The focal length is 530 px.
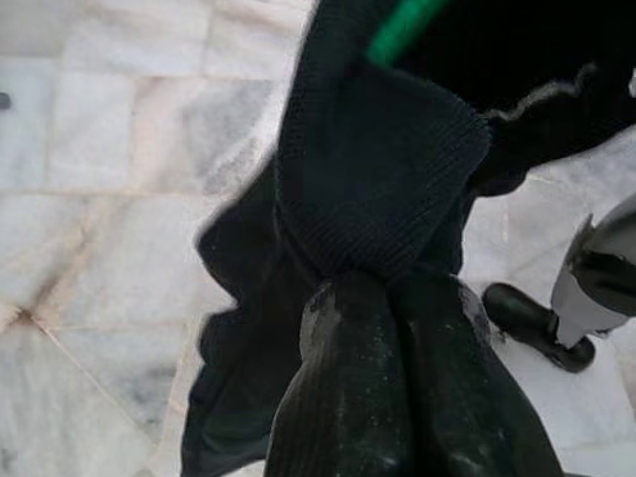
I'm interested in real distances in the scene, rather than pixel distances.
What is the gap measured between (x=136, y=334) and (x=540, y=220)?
65.0cm

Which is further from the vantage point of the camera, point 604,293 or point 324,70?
point 604,293

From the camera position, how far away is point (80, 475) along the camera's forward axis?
27.44 inches

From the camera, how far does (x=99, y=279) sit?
804 mm

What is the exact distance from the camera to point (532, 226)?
819 mm

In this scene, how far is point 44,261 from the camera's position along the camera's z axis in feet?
2.673

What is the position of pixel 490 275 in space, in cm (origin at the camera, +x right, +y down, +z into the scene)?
(26.6, 5.8, 78.3)

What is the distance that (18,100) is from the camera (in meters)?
0.925

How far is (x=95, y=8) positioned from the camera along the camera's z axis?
3.274ft

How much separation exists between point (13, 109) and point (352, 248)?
100.1cm

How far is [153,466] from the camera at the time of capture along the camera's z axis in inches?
27.57

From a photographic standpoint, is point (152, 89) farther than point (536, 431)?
Yes

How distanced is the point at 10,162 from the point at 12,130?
61mm

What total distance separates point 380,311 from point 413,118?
0.136 feet

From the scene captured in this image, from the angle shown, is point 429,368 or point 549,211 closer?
point 429,368

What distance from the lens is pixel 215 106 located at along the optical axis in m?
0.926

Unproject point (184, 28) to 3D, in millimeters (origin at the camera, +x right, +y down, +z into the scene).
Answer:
(-244, -384, 986)

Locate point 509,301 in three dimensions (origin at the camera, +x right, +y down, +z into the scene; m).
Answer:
(0.278, 0.091, 0.733)

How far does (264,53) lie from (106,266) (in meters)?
0.470

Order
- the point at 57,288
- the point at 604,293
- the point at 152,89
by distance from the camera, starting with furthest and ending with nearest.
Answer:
the point at 152,89, the point at 57,288, the point at 604,293

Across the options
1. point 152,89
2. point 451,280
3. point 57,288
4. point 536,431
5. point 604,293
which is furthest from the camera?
point 152,89

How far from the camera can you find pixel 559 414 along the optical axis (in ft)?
2.279
